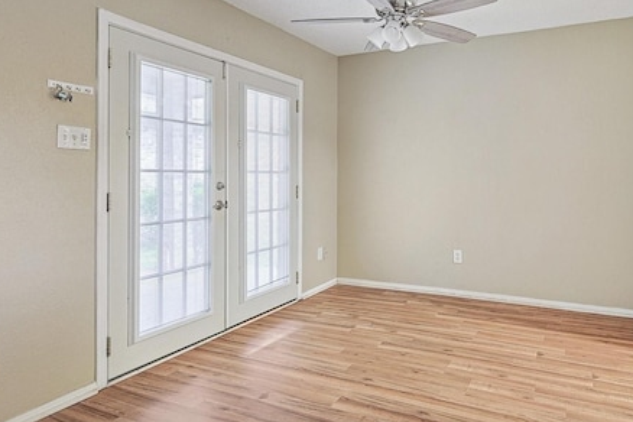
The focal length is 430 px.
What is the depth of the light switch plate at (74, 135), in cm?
232.8
